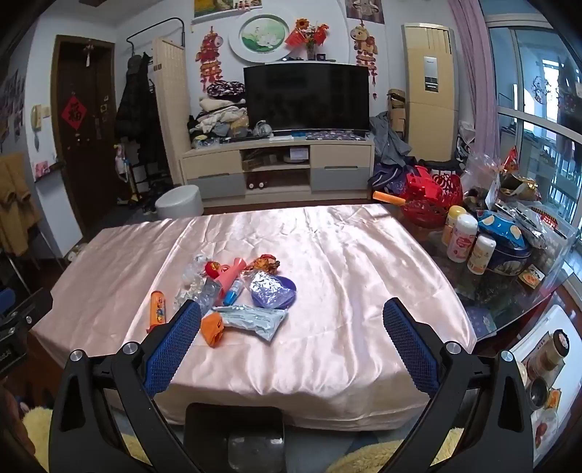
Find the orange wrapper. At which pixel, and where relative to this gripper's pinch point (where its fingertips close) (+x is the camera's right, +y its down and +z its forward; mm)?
[213,329], offset (-115, 96, 168)

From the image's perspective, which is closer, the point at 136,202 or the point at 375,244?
the point at 375,244

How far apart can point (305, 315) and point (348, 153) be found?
4.757 feet

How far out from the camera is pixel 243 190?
5.552 ft

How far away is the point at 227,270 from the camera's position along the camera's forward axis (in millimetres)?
411

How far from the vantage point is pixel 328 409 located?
26.8 centimetres

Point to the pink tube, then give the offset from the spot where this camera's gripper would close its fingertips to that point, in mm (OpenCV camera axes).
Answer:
[232,273], offset (-109, 27, 278)

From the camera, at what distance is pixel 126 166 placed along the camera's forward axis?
173.8 centimetres

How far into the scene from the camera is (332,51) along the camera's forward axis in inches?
59.15

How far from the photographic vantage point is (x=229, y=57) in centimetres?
150.4

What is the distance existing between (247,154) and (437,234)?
1.458 meters

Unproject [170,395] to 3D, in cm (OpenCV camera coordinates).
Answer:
(-19.1, 24.7, 25.3)

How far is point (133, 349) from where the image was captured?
2.38 inches

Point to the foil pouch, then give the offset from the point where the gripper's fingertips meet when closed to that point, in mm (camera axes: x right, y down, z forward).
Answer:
[251,320], offset (-59, 84, 186)

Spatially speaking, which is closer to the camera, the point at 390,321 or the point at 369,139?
the point at 390,321

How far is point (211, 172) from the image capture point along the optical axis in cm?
158.5

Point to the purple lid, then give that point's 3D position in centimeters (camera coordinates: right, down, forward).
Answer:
[290,285], at (0.0, 8.0, 38.4)

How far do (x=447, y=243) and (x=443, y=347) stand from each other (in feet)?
1.717

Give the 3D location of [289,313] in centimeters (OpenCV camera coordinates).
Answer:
(-0.2, 12.0, 34.9)

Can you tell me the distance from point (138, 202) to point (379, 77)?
2.708 meters
